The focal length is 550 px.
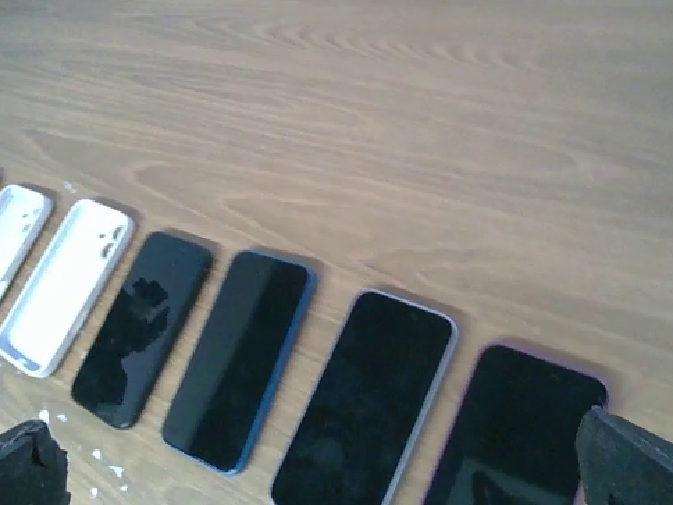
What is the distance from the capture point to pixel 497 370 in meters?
0.308

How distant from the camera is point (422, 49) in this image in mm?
425

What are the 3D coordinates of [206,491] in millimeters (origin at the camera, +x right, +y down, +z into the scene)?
(-85, 156, 348)

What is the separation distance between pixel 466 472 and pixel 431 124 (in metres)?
0.234

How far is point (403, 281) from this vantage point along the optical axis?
35.6cm

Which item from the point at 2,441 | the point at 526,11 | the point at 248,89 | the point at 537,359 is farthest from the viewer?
the point at 248,89

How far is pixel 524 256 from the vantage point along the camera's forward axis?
1.098 ft

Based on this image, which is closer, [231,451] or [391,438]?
[391,438]

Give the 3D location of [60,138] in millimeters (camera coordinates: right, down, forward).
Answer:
(-284, -117, 550)

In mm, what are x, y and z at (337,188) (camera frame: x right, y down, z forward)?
(0, -47, 403)

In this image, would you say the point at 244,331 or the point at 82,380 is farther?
the point at 82,380

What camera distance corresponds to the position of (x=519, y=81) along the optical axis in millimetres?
383

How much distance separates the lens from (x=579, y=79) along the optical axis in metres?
0.367

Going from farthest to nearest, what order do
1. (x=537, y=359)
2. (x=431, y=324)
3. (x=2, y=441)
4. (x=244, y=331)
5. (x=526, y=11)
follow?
(x=526, y=11), (x=244, y=331), (x=431, y=324), (x=537, y=359), (x=2, y=441)

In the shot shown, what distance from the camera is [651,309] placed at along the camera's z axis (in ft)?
0.981

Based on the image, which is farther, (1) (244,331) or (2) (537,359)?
(1) (244,331)

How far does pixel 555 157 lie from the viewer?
1.155ft

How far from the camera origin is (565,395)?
29.0 cm

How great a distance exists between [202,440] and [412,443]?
0.140 m

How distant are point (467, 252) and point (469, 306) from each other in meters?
0.036

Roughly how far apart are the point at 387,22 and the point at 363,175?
142mm

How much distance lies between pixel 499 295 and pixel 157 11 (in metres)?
0.470

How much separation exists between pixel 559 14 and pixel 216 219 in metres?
0.295
